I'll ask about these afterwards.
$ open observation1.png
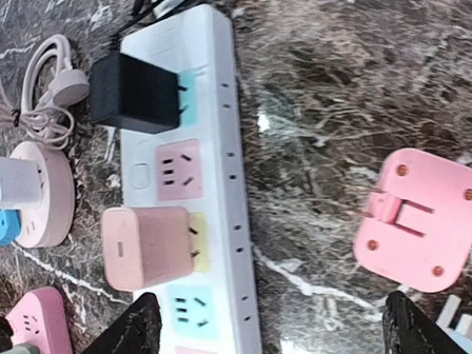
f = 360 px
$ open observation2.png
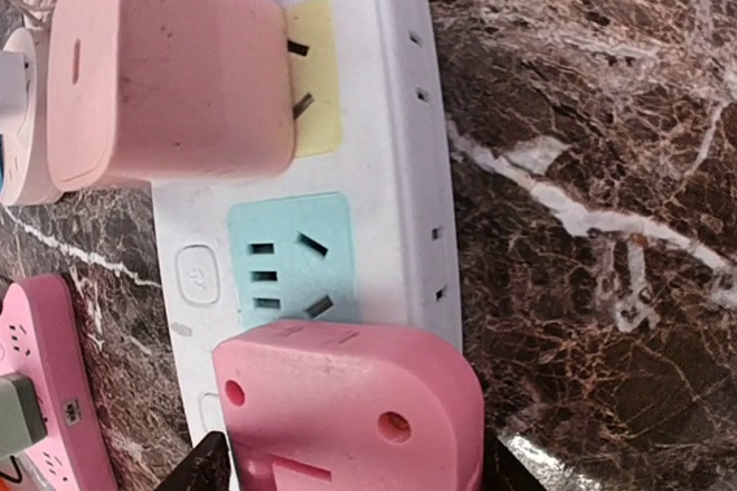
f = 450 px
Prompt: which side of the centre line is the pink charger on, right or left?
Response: left

